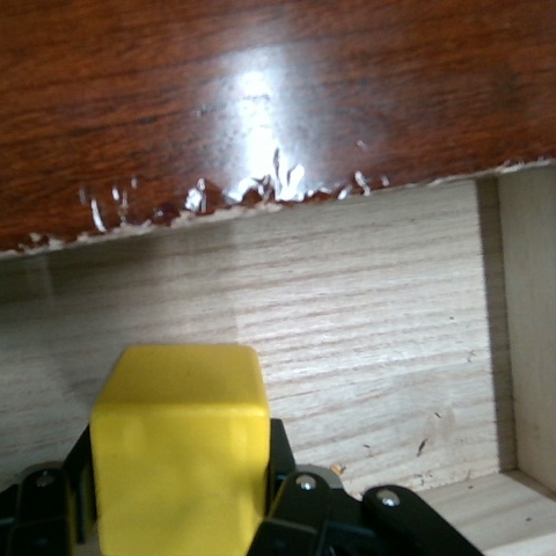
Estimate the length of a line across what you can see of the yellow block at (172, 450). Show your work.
Actual span ≈ 4.8 cm
Endpoints: (93, 450), (269, 450)
Span in pixels = 269 − 93 = 176 px
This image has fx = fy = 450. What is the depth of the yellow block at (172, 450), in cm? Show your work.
Distance = focal length × actual span / span in pixels = 450 × 4.8 / 176 = 12.3 cm
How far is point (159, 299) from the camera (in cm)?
17.2
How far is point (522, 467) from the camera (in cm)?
19.6
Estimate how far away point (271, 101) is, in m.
0.087
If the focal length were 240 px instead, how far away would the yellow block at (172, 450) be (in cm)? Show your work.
Distance = focal length × actual span / span in pixels = 240 × 4.8 / 176 = 6.5 cm
